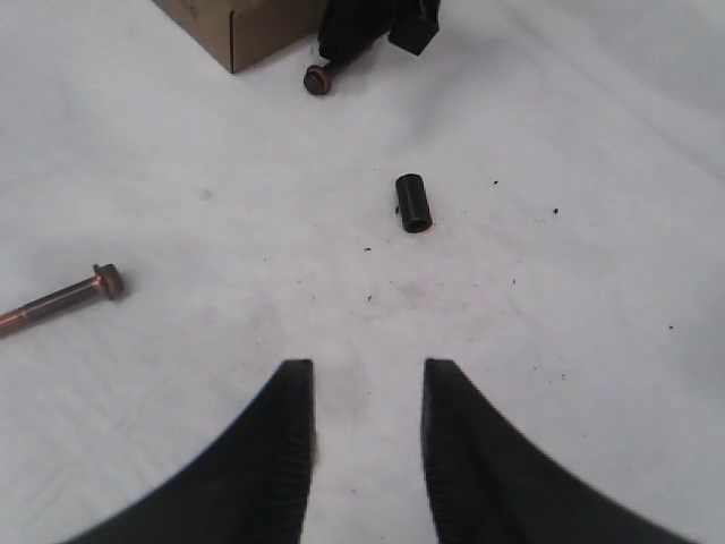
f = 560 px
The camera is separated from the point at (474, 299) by 33.3 cm.
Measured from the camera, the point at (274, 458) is 7.8 cm away.
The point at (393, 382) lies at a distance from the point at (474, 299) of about 7.3 cm.
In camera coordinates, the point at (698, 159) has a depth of 42.5 cm.
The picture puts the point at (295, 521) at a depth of 9.6 cm.
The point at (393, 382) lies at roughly 29.9 cm from the camera.
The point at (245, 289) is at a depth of 30.9 cm.
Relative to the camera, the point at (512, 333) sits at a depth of 32.7 cm.
